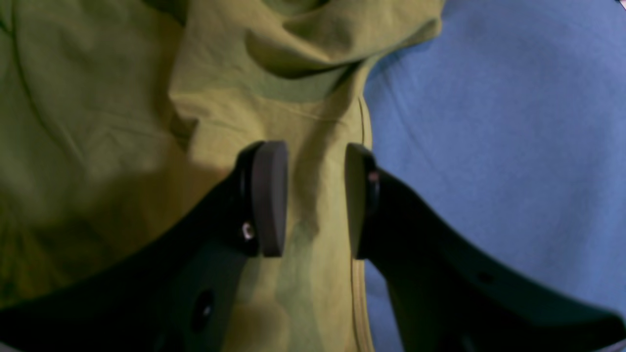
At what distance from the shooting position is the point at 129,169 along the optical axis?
19.3cm

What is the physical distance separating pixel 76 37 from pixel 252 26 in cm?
14.6

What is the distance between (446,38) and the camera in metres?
0.204

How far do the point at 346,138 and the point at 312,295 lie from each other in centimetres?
10.9

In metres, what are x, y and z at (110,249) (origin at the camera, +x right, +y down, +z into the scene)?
(-0.146, 0.052, 0.191)

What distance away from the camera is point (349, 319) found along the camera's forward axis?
0.599ft

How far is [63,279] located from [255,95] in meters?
0.190

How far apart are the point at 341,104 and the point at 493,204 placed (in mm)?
130

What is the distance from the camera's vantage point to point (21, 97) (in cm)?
19.9

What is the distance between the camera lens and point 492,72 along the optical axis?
201mm

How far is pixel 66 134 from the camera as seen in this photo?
0.633 ft

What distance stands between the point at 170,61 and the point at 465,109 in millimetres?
225

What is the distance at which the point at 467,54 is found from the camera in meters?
0.203

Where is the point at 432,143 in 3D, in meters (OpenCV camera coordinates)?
(0.086, -0.024, 0.195)

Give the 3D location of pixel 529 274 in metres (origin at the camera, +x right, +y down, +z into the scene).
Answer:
(0.150, 0.068, 0.185)

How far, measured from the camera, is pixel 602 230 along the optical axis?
188mm

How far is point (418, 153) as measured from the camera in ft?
0.638

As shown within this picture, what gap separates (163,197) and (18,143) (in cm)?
11.9
